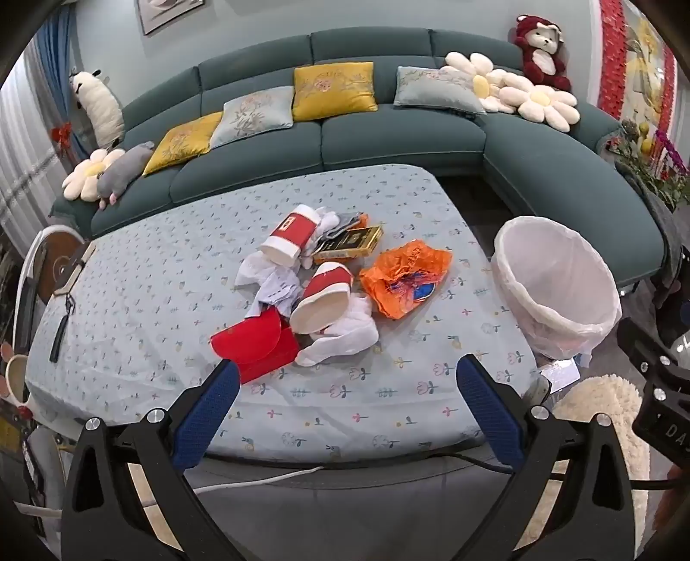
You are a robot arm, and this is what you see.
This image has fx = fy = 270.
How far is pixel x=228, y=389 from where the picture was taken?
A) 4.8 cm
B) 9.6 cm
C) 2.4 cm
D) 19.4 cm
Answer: B
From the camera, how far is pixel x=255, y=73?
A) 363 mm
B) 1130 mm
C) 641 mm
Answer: B
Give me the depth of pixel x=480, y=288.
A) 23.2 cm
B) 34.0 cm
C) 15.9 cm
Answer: B
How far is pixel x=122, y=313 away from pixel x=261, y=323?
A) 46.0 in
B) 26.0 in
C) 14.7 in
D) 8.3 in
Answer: C
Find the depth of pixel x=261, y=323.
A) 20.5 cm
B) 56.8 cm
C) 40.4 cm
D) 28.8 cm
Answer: D
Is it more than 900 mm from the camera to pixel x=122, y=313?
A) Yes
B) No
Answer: B
